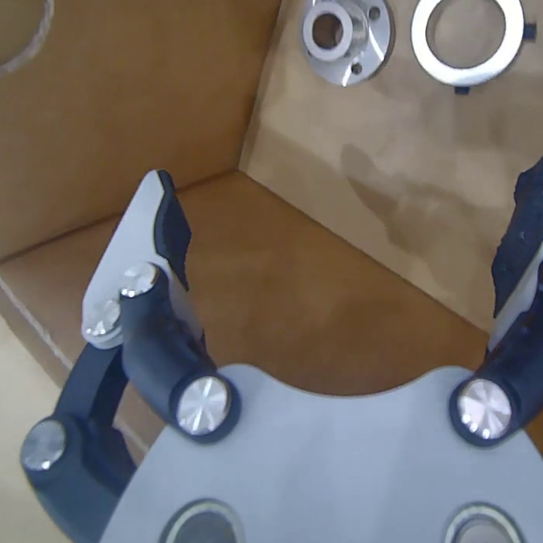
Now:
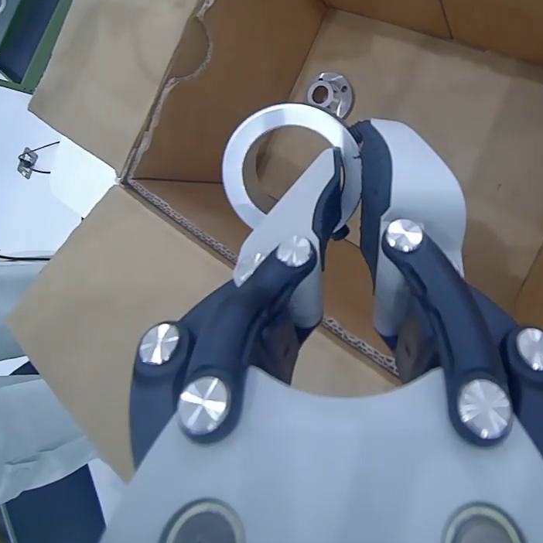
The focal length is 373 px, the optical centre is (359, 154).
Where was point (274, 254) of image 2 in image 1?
moved
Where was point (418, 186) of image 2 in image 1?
moved
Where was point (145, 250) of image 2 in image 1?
[27, 440]
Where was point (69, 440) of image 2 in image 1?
hidden
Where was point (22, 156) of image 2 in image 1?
hidden
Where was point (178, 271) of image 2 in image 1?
hidden
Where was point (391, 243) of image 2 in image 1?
moved
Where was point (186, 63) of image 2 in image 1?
out of view
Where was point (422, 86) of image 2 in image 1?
out of view
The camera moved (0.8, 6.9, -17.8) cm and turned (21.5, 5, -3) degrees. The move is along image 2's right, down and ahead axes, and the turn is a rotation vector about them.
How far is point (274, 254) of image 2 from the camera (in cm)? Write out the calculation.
In image 1: it moved, so can't triangulate
Estimated depth ≈ 8.6 cm
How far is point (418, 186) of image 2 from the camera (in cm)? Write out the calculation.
In image 1: it moved, so can't triangulate
Estimated depth ≈ 10.0 cm
